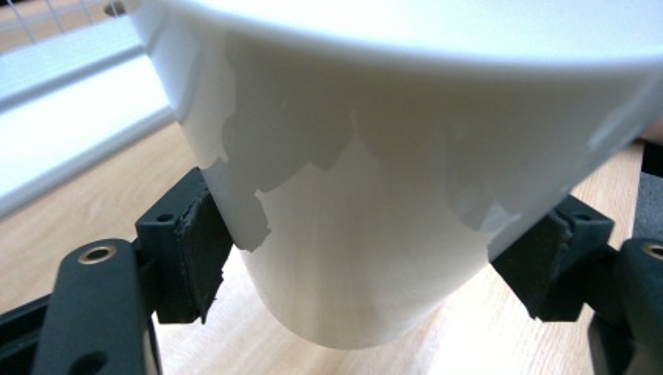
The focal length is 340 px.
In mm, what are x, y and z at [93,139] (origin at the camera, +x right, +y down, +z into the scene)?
(-158, -31, 223)

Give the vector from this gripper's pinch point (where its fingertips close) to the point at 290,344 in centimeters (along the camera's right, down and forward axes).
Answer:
(-3.0, 6.9, 5.0)

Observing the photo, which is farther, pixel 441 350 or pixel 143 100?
pixel 143 100

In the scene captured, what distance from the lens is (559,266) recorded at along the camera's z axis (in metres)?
0.074

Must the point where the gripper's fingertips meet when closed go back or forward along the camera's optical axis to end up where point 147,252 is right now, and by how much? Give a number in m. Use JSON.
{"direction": "back", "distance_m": 0.040}

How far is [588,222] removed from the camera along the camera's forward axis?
70mm

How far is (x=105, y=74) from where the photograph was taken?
10.62 inches

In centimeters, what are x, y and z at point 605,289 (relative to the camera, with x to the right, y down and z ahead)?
(5.7, 2.1, 7.0)

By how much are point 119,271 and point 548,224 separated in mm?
90

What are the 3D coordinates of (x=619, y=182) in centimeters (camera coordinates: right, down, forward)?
(22.3, -0.4, 25.8)

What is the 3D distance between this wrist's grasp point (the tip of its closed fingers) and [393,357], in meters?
0.091

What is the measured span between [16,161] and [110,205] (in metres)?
0.065

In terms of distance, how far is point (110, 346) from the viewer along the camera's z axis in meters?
0.048

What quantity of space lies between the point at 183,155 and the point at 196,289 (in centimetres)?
18.3

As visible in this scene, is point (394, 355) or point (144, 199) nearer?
point (394, 355)

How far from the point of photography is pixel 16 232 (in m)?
0.189

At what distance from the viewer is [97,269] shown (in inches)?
2.48

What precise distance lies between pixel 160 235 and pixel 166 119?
0.213 metres

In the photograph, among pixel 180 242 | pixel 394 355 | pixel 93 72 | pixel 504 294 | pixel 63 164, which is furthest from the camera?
pixel 93 72

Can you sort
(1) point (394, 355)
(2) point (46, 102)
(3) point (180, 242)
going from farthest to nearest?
(2) point (46, 102) → (1) point (394, 355) → (3) point (180, 242)

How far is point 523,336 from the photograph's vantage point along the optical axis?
17.2 cm

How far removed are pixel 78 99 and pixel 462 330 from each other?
0.979 feet

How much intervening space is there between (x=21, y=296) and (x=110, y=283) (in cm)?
16.1

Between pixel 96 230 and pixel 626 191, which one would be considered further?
pixel 626 191

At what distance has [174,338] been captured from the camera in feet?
0.526

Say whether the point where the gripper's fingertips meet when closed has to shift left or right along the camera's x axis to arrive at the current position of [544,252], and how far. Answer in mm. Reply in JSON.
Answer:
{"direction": "right", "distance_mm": 38}

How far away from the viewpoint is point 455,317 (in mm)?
176
